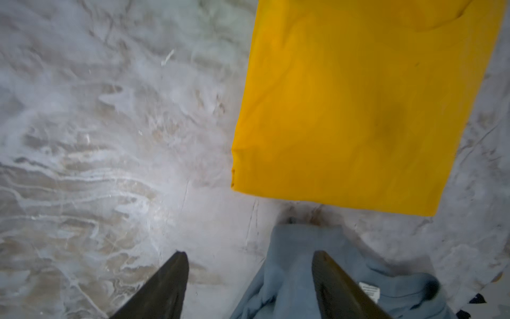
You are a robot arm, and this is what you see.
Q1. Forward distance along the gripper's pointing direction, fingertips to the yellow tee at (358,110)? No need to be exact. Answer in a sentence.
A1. Along the gripper's pointing direction, the yellow tee at (358,110) lies ahead of the fingertips by 5 in.

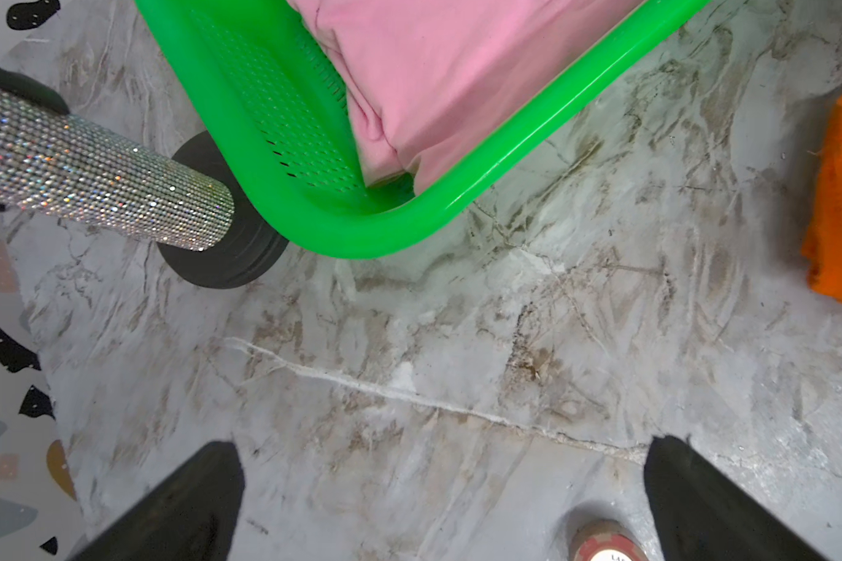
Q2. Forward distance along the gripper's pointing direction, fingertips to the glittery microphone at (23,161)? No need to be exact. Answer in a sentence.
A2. Along the gripper's pointing direction, the glittery microphone at (23,161) lies ahead of the fingertips by 3 in.

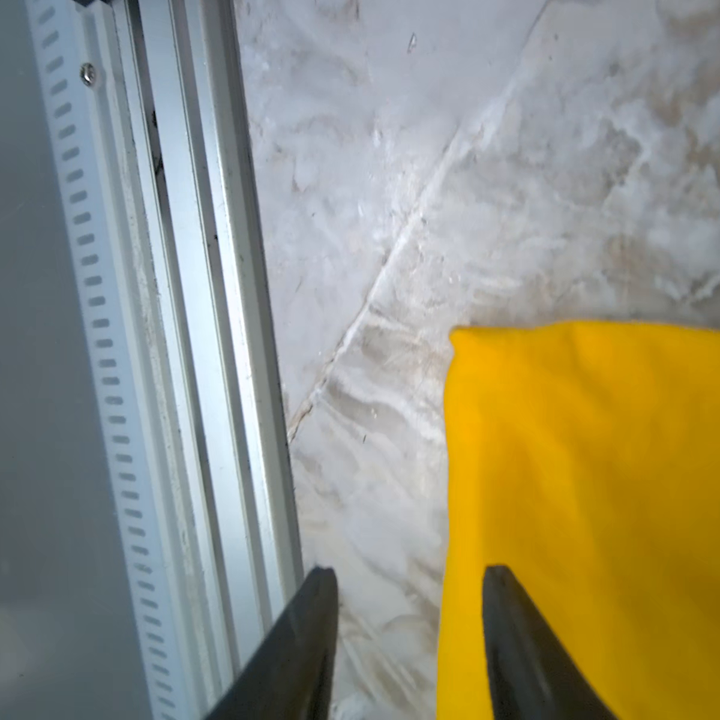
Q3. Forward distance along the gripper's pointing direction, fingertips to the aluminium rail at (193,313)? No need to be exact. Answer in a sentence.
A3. Along the gripper's pointing direction, the aluminium rail at (193,313) lies ahead of the fingertips by 5 in.

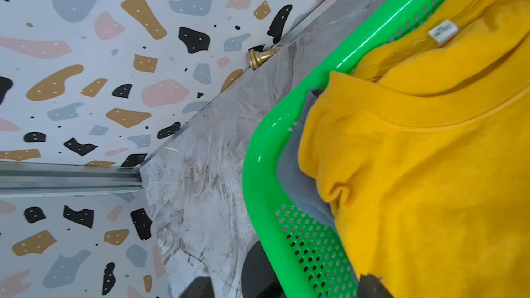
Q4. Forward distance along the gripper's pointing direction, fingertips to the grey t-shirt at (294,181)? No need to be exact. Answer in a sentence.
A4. Along the gripper's pointing direction, the grey t-shirt at (294,181) lies ahead of the fingertips by 4 in.

